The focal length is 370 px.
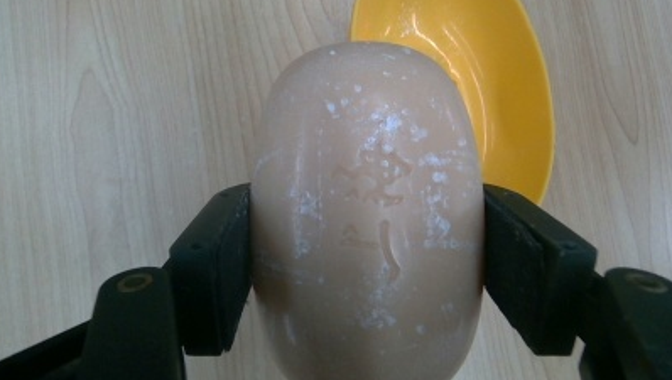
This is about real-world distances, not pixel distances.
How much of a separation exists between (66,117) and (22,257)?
75 mm

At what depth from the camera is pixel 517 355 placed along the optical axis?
18.9cm

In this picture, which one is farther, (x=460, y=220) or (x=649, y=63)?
(x=649, y=63)

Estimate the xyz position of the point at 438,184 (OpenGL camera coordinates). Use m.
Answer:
(0.022, 0.001, -0.080)

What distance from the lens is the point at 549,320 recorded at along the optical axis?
7.0 cm

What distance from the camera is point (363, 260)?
7.6 cm

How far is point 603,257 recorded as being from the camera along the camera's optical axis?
0.639 feet

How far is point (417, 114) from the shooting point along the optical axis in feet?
0.265

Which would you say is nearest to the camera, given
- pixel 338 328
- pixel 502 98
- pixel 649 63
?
pixel 338 328

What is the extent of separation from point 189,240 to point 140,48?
0.169 m

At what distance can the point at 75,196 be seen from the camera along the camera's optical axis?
0.187 metres

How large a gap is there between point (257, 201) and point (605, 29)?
0.749 feet

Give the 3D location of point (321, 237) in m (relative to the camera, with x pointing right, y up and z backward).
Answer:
(-0.003, -0.010, -0.077)

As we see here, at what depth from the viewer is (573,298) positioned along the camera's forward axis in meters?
0.068

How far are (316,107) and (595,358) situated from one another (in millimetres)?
71

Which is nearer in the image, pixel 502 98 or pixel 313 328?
pixel 313 328

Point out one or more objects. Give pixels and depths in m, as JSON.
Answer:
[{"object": "bowl", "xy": [487, 81], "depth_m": 0.183}]

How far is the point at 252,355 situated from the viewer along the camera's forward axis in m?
0.185
